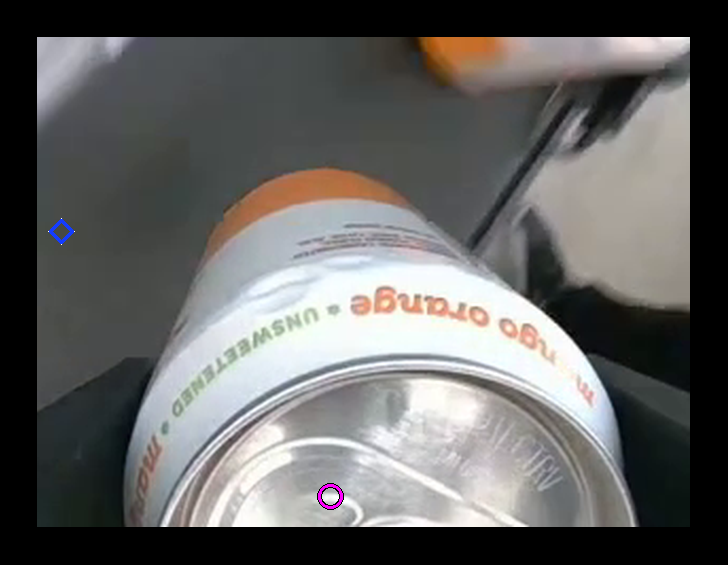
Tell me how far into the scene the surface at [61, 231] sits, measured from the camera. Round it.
Approx. 27 centimetres
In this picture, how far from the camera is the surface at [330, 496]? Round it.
Approx. 8 centimetres
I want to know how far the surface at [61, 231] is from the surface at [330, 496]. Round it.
Approx. 23 centimetres
